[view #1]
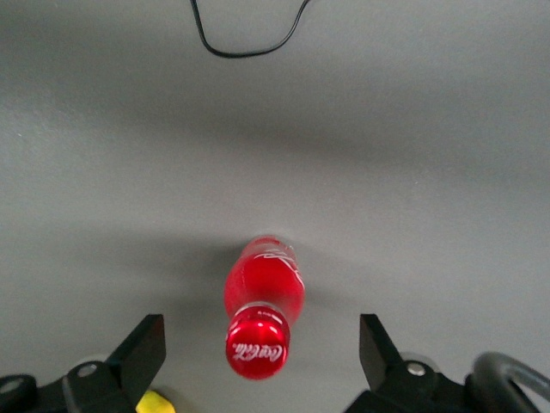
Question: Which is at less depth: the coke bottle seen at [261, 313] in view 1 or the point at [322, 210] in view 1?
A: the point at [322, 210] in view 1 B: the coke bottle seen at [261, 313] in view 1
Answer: B

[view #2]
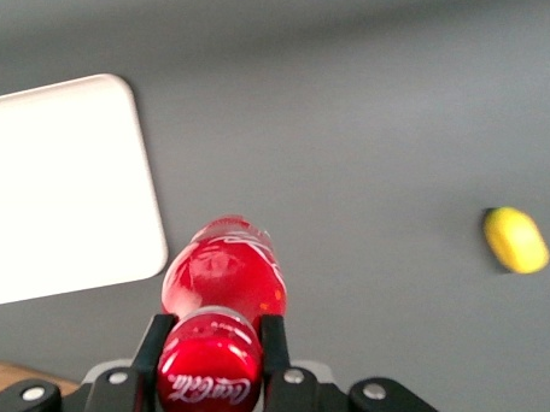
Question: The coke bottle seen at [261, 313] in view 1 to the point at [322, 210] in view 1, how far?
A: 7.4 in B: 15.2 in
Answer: A

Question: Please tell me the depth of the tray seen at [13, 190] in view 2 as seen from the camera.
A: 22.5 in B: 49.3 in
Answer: A

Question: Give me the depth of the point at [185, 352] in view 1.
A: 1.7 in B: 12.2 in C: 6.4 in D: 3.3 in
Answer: B

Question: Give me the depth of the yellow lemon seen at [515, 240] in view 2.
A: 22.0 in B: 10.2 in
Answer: A

